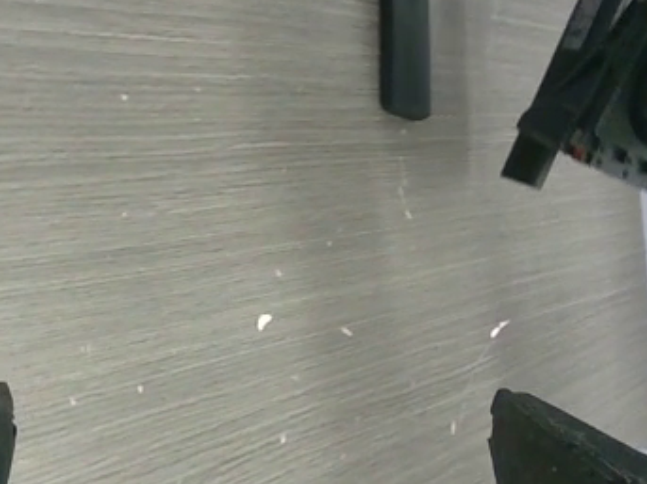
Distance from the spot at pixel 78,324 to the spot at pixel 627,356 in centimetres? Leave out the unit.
56.8
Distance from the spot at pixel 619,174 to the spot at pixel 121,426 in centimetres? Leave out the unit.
30.3
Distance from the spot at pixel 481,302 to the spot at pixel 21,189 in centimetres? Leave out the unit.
34.9
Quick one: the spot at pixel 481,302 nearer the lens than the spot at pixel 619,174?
No.
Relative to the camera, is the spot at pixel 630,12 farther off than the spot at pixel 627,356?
No.
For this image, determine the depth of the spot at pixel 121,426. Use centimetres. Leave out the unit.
34.8
